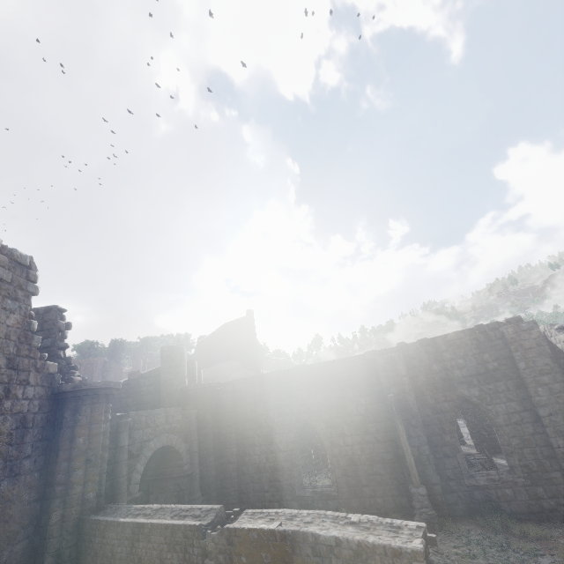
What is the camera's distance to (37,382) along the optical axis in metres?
9.30

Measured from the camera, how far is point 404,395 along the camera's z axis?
1305 cm

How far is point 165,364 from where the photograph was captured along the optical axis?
17.0 metres

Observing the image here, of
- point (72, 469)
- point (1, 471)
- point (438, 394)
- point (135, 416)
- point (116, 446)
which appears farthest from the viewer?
point (438, 394)

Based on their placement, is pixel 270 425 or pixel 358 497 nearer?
pixel 358 497

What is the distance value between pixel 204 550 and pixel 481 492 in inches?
441

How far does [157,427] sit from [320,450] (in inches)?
587

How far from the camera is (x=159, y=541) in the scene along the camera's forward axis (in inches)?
278

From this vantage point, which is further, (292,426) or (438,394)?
(292,426)

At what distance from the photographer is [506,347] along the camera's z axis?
40.7ft

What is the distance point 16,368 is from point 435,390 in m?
16.0

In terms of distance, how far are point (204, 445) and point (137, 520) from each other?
26.0 ft

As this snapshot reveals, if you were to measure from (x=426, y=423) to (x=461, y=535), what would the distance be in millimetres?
3793

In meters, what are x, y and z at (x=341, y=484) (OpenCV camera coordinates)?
(2.78, 9.44, 13.16)

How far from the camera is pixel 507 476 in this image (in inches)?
441

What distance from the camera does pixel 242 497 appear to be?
14734mm

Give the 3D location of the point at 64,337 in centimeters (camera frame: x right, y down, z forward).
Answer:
(-999, 253, 1297)

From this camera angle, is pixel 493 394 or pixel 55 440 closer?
pixel 55 440

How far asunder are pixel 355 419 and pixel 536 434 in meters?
7.02

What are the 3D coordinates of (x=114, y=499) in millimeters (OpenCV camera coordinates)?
(-6069, 7854, 10195)

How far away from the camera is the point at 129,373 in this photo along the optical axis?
1677 cm

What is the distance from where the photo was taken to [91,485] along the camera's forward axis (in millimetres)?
9281

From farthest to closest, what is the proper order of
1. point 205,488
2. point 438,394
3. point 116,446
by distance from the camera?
point 205,488 > point 438,394 > point 116,446
